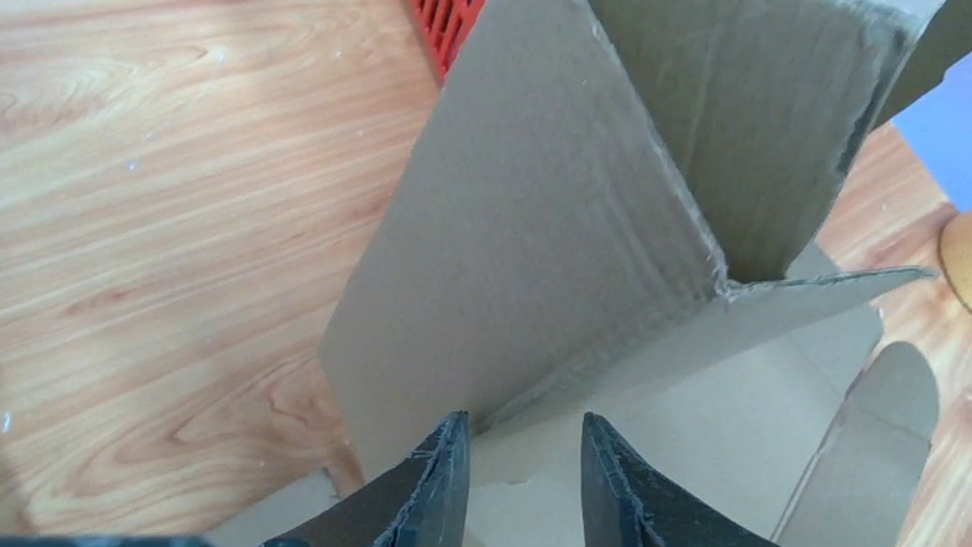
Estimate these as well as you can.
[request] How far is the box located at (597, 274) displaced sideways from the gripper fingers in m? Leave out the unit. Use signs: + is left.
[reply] -0.014
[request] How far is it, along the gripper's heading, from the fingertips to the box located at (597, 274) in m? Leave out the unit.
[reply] 0.007
